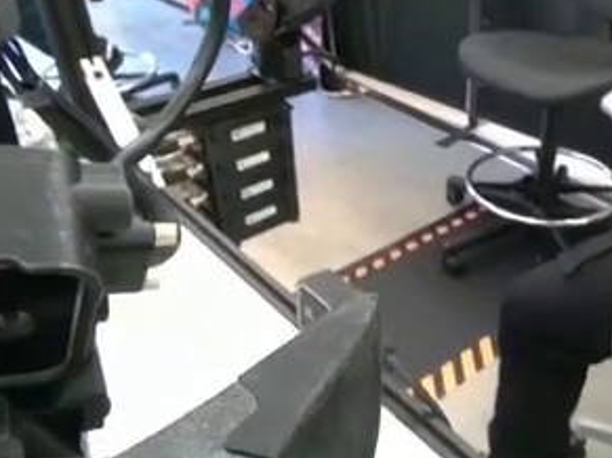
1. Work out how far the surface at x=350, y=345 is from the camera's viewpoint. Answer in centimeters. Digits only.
8.6
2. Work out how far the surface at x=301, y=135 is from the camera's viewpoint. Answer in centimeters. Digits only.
274.4
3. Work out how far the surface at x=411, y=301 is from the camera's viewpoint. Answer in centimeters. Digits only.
182.0
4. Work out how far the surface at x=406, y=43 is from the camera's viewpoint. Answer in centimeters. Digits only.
280.4
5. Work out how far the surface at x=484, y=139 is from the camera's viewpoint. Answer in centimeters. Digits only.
253.7
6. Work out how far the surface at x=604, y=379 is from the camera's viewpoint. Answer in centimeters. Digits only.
138.8
